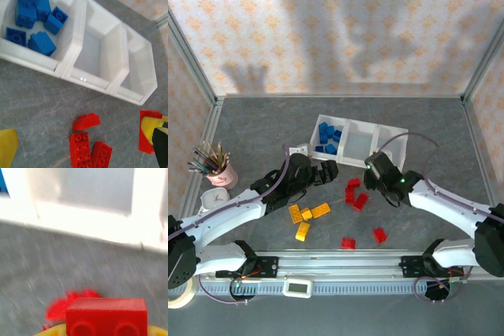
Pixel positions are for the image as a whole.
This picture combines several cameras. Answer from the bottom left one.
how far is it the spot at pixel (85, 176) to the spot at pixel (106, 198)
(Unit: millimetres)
approx. 40 mm

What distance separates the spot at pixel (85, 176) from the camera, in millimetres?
approx. 246 mm

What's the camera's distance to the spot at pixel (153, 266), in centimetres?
approx. 20 cm

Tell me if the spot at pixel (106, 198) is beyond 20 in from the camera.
no

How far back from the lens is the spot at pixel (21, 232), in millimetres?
approx. 261 mm

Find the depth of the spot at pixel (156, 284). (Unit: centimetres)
approx. 19 cm

